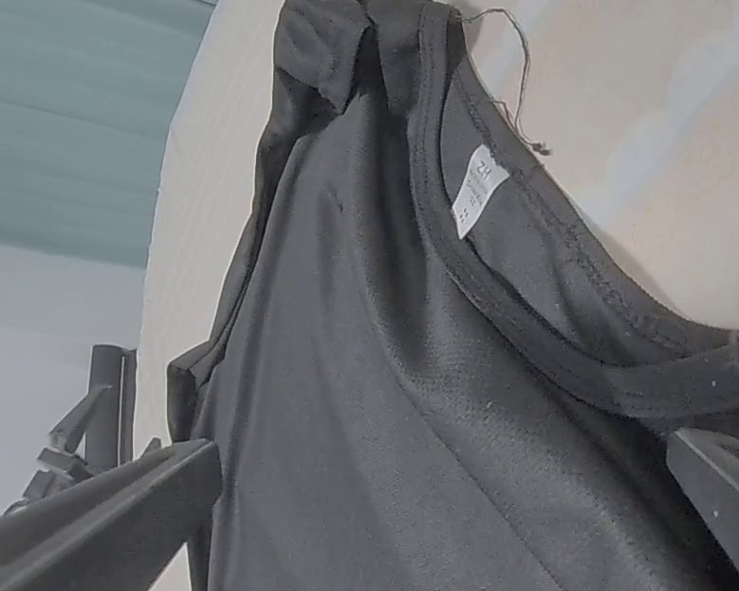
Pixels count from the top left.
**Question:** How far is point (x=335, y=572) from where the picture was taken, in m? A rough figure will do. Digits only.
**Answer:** 0.23

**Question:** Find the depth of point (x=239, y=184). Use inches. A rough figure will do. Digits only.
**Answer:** 19

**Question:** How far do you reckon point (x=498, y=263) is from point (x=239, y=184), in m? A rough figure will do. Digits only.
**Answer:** 0.38

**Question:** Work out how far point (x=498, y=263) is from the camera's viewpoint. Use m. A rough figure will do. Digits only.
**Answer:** 0.16

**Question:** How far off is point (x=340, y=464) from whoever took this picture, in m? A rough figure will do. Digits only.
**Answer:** 0.23

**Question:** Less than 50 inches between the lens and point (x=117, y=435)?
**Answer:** No

